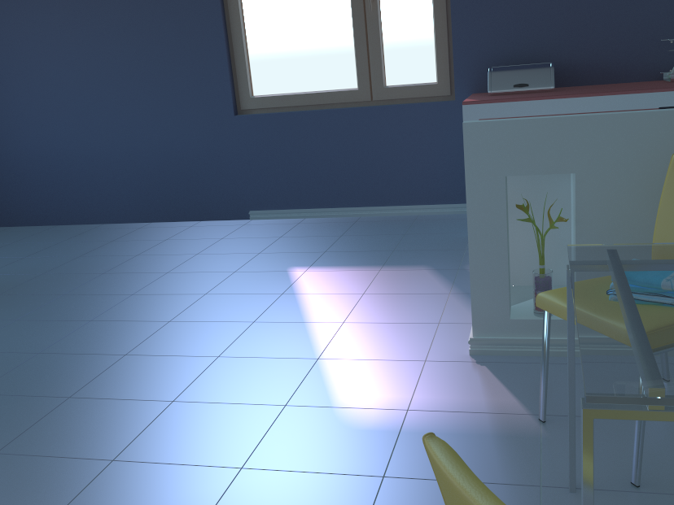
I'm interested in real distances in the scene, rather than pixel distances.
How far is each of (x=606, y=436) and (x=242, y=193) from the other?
348cm

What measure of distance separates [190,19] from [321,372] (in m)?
3.10

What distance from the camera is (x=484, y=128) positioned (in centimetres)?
228

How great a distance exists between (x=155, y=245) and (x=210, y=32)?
1.44 m

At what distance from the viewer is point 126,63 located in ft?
16.2

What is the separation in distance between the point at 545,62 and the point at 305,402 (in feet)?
9.35

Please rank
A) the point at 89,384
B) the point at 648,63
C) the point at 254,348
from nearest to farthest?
1. the point at 89,384
2. the point at 254,348
3. the point at 648,63

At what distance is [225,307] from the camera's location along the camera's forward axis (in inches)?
128

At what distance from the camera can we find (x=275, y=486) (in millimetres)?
1840

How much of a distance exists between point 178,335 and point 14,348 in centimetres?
68

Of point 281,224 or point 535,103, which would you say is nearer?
point 535,103

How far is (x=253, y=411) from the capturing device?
2248mm

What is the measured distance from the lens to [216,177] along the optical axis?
5000 millimetres

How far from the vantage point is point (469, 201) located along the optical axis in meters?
2.36

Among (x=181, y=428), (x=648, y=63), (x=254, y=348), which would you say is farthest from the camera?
(x=648, y=63)

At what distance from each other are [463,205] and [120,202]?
8.08 ft

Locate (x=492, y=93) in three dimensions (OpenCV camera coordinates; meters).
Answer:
(0.88, -0.90, 4.04)

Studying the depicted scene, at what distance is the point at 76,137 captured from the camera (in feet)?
17.1

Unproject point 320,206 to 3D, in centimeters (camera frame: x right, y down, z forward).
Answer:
(-11, -31, 486)

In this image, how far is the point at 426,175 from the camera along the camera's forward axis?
181 inches

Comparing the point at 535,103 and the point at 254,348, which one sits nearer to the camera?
the point at 254,348

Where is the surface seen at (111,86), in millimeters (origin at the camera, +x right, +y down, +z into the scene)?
(-1544, -1141, 5016)

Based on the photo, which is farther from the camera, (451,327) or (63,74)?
(63,74)
